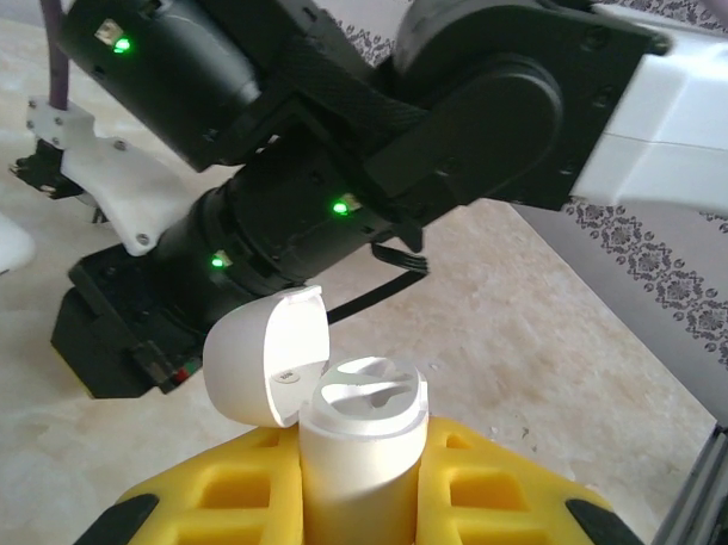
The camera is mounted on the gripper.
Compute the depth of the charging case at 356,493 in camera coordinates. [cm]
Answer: 6.9cm
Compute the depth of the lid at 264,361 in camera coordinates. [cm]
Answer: 7.1cm
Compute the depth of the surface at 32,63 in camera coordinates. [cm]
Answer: 43.3cm
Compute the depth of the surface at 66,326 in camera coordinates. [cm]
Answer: 21.3cm
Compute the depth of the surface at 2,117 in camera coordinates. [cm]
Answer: 36.9cm
